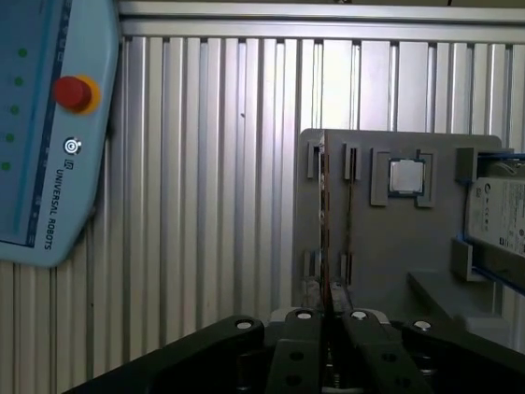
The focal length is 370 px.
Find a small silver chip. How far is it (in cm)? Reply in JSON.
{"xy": [405, 175], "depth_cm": 36.5}
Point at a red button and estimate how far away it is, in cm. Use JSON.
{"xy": [72, 91], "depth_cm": 32.8}
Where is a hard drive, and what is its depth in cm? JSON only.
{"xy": [520, 217], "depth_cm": 28.4}
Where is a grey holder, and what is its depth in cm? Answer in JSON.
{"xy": [390, 254], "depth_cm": 37.9}
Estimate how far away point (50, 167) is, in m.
0.35
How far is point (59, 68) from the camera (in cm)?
34.8
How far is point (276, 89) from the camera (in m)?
0.38
